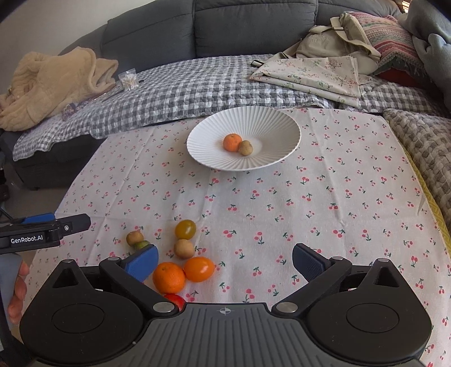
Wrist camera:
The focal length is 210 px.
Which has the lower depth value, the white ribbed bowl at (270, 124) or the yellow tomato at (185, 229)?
yellow tomato

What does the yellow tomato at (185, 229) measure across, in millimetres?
30

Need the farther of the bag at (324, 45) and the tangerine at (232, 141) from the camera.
bag

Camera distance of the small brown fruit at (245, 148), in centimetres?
37.7

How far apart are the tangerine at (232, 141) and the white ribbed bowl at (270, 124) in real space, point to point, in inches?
3.8

